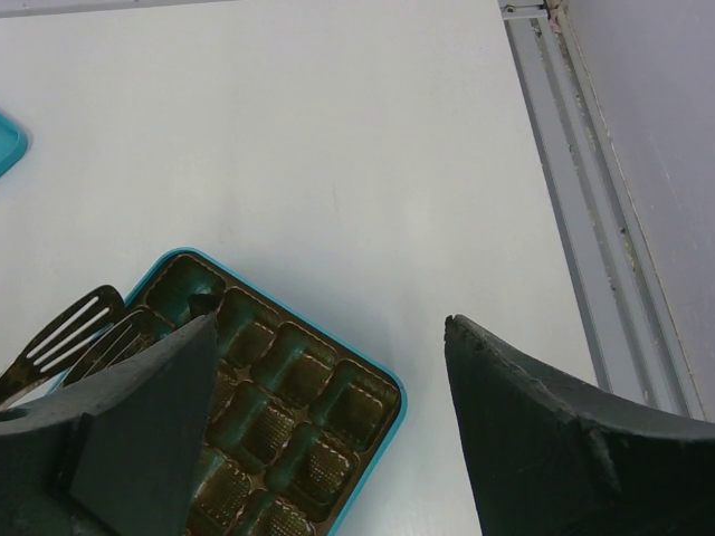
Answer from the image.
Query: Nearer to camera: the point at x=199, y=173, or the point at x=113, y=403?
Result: the point at x=113, y=403
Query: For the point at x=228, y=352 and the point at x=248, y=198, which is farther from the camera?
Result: the point at x=248, y=198
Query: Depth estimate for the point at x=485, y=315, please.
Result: 35.3 centimetres
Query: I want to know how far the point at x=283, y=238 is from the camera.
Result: 37.8 centimetres
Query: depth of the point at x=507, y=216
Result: 38.5 centimetres
